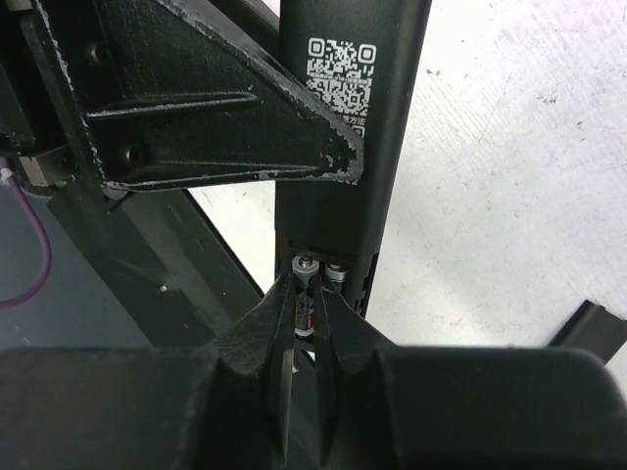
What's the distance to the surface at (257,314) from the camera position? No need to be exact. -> 4 in
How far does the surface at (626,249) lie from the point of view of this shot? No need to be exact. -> 11 in
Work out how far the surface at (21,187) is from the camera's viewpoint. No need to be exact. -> 15 in
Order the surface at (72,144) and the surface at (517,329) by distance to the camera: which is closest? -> the surface at (72,144)
